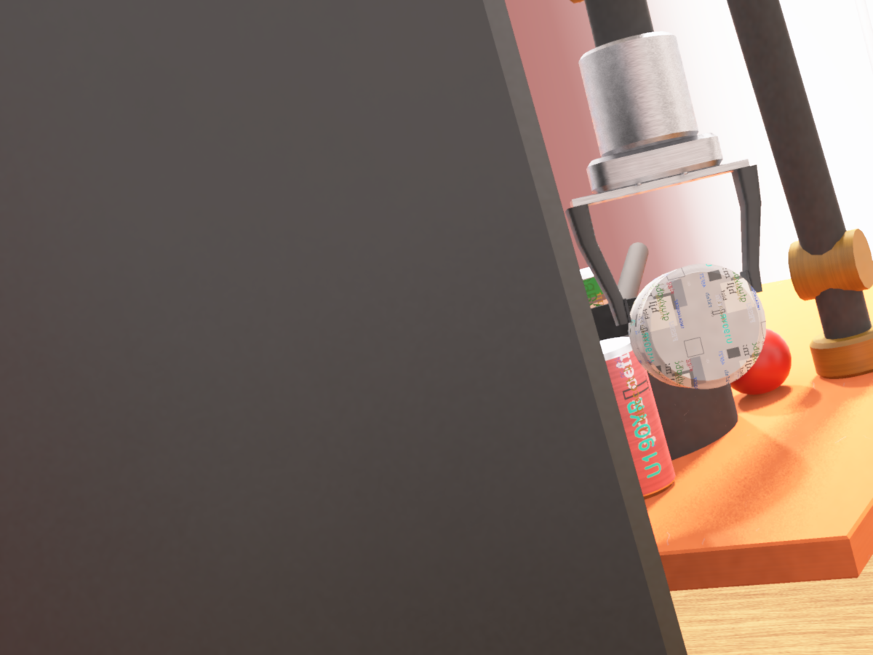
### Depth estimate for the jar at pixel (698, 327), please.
Around 102.0 cm.

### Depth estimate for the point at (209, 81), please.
Around 73.6 cm.

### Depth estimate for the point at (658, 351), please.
Around 102.0 cm.

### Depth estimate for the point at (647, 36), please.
Around 103.7 cm.

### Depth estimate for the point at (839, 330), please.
Around 135.1 cm.

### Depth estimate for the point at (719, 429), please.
Around 127.2 cm.

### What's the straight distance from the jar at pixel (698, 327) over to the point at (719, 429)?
Around 27.5 cm.

